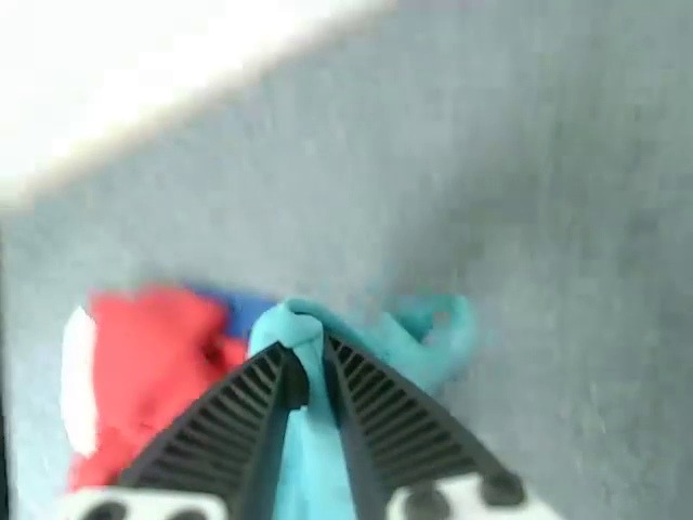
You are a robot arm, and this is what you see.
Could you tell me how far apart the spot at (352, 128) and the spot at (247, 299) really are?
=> 153 mm
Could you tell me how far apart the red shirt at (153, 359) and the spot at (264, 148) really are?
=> 182 mm
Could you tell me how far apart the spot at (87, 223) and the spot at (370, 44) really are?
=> 303 mm
